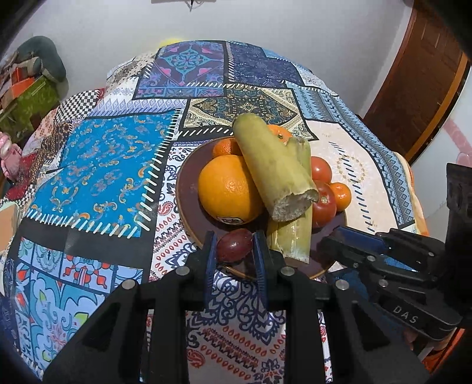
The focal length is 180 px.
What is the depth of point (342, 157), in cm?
26.4
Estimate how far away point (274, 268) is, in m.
0.08
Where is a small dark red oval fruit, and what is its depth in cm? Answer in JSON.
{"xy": [235, 245], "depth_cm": 11.9}
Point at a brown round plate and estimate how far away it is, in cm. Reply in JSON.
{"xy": [187, 189], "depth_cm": 16.6}
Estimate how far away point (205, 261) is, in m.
0.09
